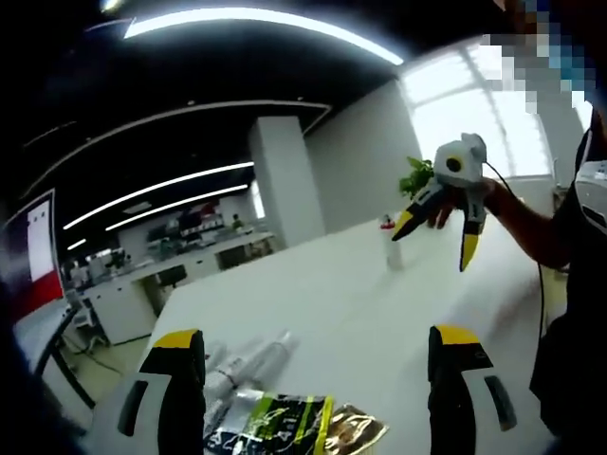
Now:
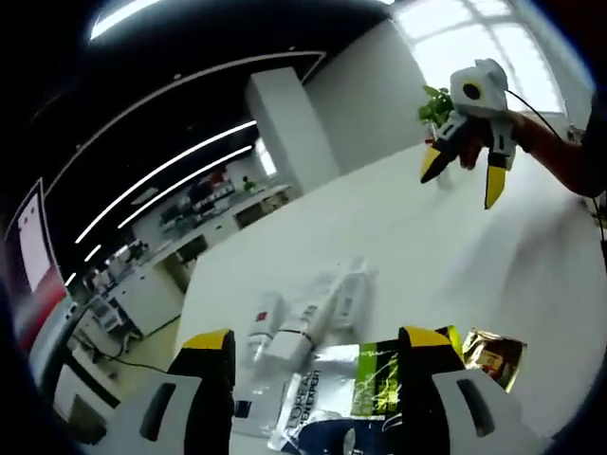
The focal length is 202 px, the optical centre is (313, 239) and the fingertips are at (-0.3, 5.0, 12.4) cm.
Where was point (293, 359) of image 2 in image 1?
[217, 390]
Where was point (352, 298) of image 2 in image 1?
[266, 359]
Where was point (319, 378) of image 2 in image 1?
[231, 407]
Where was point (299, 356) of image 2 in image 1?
[221, 390]
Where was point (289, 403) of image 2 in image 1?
[209, 417]
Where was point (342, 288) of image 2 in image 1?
[264, 350]
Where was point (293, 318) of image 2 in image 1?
[226, 363]
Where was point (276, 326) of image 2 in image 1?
[214, 366]
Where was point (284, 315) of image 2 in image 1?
[222, 359]
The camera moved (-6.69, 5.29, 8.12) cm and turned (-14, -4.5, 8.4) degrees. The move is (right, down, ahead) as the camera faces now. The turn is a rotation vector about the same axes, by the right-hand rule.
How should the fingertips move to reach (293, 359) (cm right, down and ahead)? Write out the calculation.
Match in image 1: (217, 390)
Lens distortion: too large to triangulate
Depth ≈ 16.7 cm
Right of the camera ≈ -1.9 cm
Down from the camera ≈ 11.5 cm
From the fingertips = (right, down, depth) − fingertips = (-1.9, 11.5, 16.7) − (-0.3, 5.0, 12.4) = (-1.6, 6.5, 4.3) cm
Would closing now pinch that exact spot? no
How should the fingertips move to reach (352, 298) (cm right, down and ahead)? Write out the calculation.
Match in image 1: (266, 359)
Lens distortion: too large to triangulate
Depth ≈ 20.7 cm
Right of the camera ≈ 4.2 cm
Down from the camera ≈ 6.3 cm
From the fingertips = (right, down, depth) − fingertips = (4.2, 6.3, 20.7) − (-0.3, 5.0, 12.4) = (4.5, 1.3, 8.3) cm
Would closing now pinch that exact spot? no
